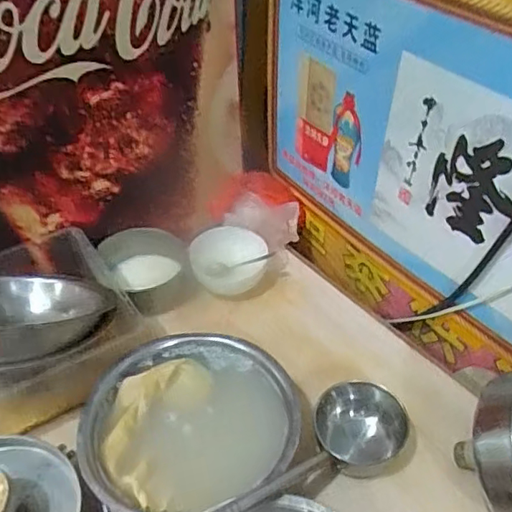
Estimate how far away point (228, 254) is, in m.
1.068
